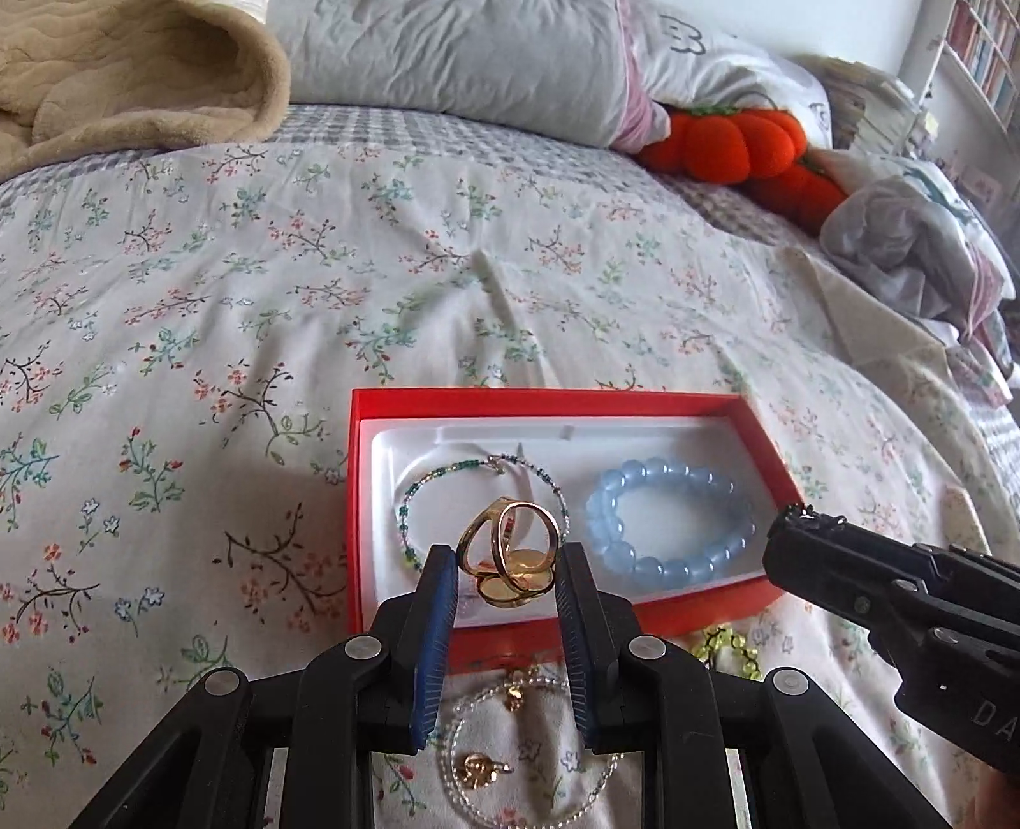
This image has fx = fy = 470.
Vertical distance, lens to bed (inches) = 6.8
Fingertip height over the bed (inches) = 2.2
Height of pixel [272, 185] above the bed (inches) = 0.8
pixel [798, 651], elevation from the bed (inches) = 0.0
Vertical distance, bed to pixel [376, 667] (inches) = 3.5
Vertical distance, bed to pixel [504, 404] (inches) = 1.7
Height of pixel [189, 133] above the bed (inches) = 2.7
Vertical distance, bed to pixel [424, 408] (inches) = 1.6
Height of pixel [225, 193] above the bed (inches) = 0.7
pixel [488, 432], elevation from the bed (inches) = 1.3
